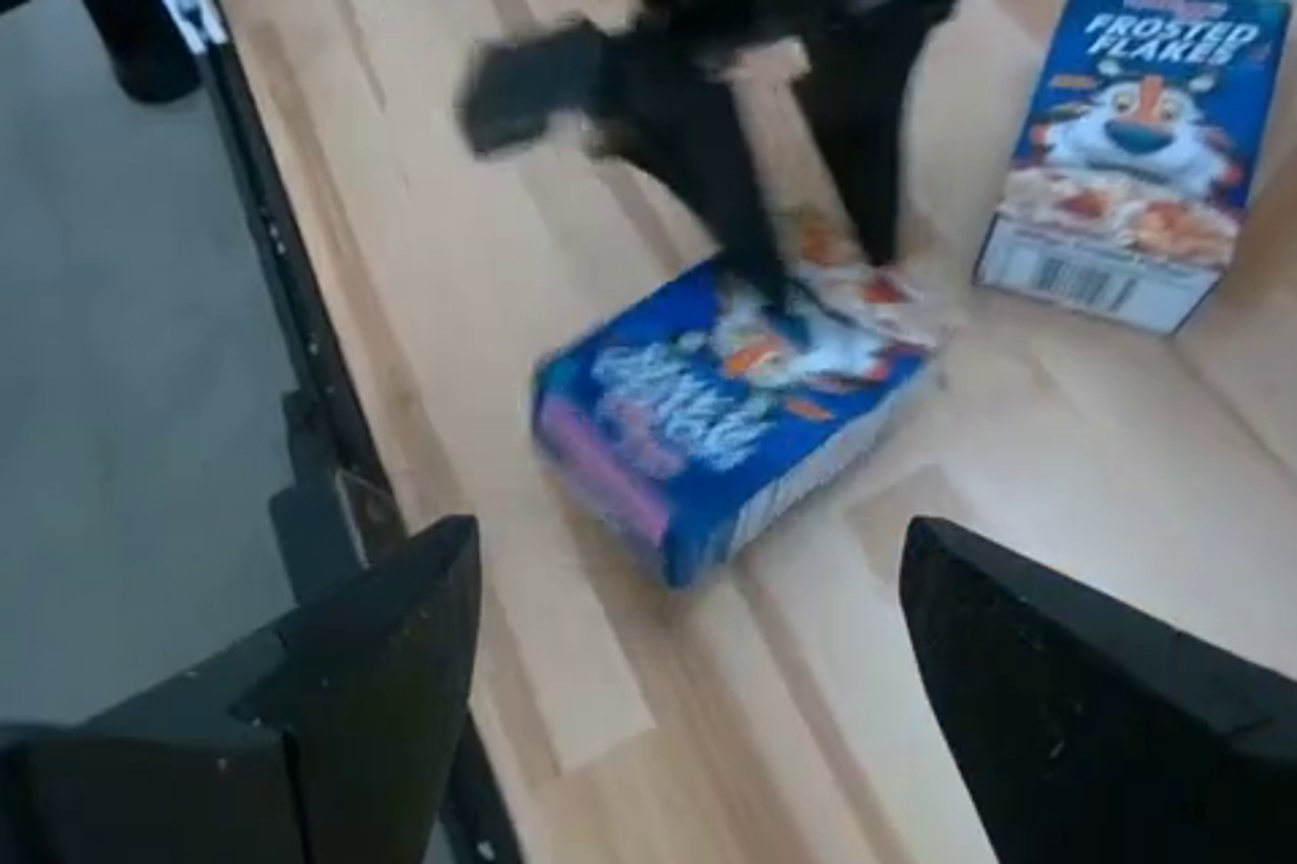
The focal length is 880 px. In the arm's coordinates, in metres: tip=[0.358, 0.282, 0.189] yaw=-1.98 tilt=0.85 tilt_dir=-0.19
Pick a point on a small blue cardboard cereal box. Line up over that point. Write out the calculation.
Small blue cardboard cereal box: pixel (1135, 155)
Going straight down, the gripper lands at: (787, 729)
Offset right in the image ≈ 0.134 m
Offset up in the image ≈ 0.175 m
Image right, in the arm's axes = (cos(yaw), sin(yaw)) = (cos(-1.98), sin(-1.98)) = (-0.398, -0.917)
Image up, in the arm's axes = (-sin(yaw), cos(yaw)) = (0.917, -0.398)
Move = offset right * image right + offset up * image up = 0.134 * (-0.398, -0.917) + 0.175 * (0.917, -0.398) = (0.107, -0.193) m
Target = tip + move = (0.358, 0.282) + (0.107, -0.193) = (0.465, 0.089) m
Length of the move = sqrt(0.107^2 + (-0.193)^2) = 0.221 m
Lined up before moving (within 0.02 m)? 0.221 >= 0.02, so no
